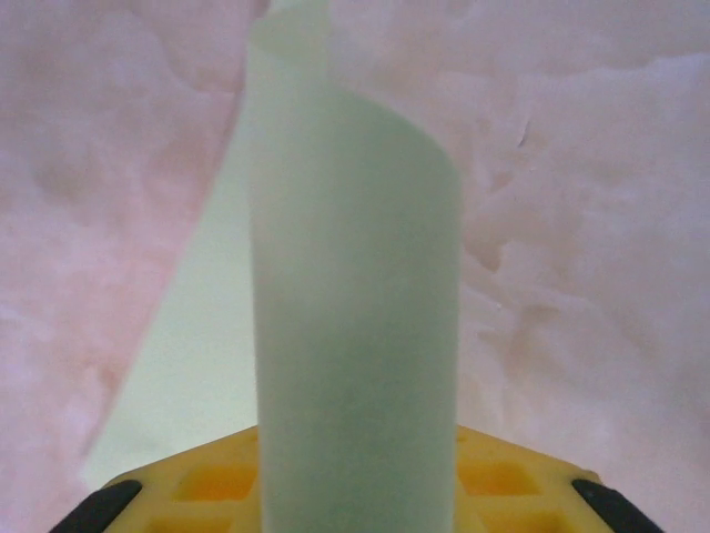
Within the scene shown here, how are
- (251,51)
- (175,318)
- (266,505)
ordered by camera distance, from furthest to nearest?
(175,318)
(251,51)
(266,505)

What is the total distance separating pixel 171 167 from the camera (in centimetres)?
14.4

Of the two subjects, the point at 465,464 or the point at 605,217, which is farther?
the point at 605,217

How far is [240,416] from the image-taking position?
0.476ft

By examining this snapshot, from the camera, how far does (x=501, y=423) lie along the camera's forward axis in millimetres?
116

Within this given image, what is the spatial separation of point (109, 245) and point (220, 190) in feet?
0.172

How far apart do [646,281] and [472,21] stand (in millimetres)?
76

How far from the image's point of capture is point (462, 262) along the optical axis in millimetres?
116

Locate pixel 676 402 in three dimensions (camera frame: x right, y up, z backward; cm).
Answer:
(7.6, -3.1, -10.2)

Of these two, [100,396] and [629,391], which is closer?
[629,391]

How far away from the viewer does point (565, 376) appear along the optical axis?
4.33 inches

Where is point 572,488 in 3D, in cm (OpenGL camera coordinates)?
(3.1, -3.1, -6.2)

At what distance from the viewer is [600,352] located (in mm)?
107

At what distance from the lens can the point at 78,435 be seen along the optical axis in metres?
0.173

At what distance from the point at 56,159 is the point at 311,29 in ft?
0.361

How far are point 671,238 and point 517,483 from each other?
0.069m

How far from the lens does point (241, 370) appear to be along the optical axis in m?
0.143

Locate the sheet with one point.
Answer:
[355,311]
